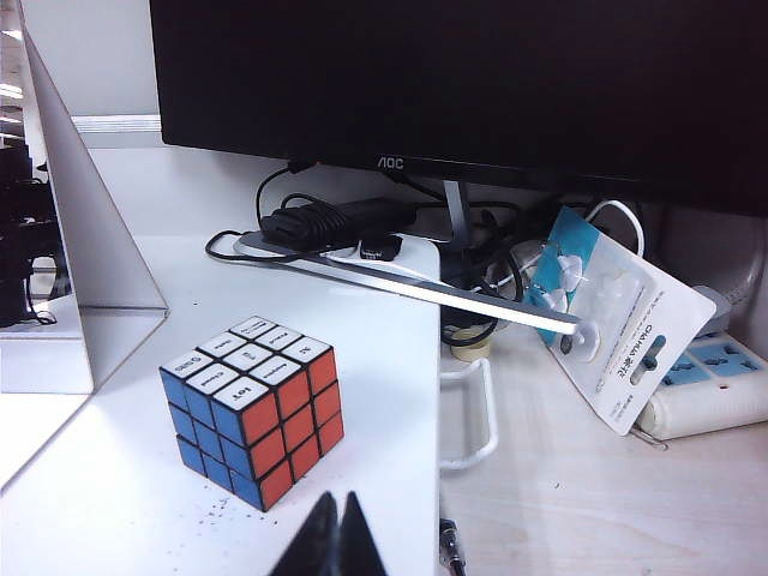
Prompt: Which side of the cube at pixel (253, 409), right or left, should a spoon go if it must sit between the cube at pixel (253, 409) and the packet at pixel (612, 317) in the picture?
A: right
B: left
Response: A

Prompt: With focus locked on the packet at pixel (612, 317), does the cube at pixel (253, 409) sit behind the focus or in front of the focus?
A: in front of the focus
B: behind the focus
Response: A

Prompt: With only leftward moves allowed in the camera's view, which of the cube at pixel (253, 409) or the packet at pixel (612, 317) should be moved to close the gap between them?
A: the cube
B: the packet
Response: B

